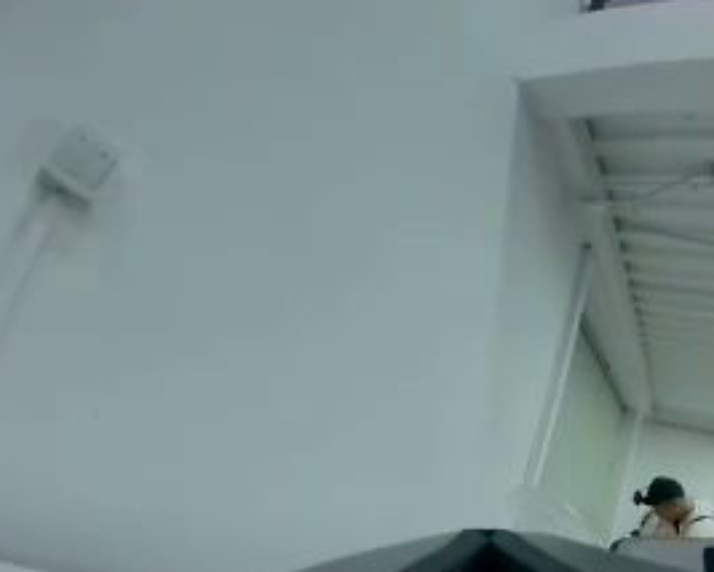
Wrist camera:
**Determine whether the spot at [172, 359] is positioned at a distance of less than 100 centimeters from the camera.**
yes

**Please give distance of the spot at [127, 503] from the spot at [367, 110]. Answer in centimeters.**
87.3

**Hey, which is nearer the camera, the spot at [474, 402] or the spot at [127, 503]?**
spot at [127, 503]

